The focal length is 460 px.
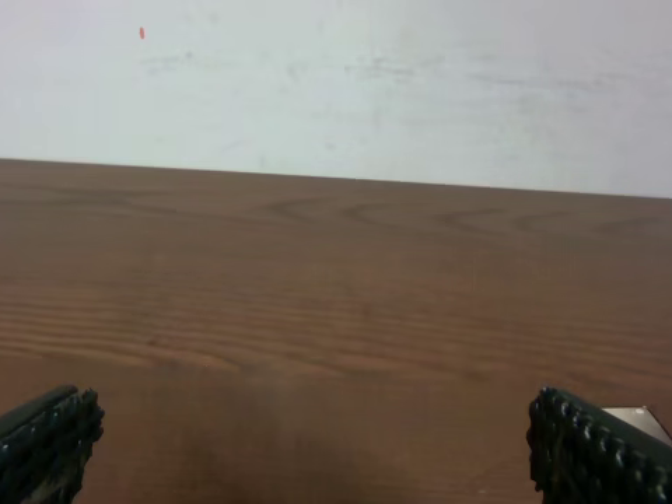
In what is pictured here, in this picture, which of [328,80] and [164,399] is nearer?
[164,399]

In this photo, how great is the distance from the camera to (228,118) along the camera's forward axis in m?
0.570

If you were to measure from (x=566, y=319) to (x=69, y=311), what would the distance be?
413 millimetres

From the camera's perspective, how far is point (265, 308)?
14.74 inches

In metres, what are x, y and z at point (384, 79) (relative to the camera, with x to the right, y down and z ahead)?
(0.057, -0.209, 0.552)

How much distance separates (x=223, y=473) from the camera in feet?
0.824

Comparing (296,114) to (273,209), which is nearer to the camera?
(273,209)

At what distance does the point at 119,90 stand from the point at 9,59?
0.132m

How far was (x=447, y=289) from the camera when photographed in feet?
1.384

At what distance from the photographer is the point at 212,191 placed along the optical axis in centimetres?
55.1

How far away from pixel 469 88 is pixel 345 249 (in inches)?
10.60

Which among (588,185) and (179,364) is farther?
(588,185)

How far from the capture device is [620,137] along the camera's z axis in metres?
0.602

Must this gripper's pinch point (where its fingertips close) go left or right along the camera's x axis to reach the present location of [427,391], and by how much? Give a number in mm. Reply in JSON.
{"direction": "right", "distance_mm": 68}

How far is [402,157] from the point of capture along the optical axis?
1.985 feet

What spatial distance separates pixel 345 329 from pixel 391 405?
3.04 inches

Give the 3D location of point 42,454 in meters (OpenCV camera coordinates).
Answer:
(-0.052, 0.036, 0.077)

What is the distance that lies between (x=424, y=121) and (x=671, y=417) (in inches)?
15.76

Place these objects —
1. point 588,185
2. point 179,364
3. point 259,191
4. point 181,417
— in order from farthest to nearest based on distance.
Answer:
1. point 588,185
2. point 259,191
3. point 179,364
4. point 181,417

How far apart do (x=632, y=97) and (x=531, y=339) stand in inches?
15.42

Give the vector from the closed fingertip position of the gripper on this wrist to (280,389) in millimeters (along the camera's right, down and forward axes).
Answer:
(-32, 59, 210)

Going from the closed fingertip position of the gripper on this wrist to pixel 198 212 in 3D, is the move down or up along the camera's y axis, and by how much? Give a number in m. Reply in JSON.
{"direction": "up", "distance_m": 0.079}

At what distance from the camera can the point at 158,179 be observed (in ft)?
1.856

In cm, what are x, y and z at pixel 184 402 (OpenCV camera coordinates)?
(-9.8, 9.7, 28.8)

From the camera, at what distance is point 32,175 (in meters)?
0.547

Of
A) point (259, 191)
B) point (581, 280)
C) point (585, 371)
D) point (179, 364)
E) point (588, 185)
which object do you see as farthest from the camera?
point (588, 185)

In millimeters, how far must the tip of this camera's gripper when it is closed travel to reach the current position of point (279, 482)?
183
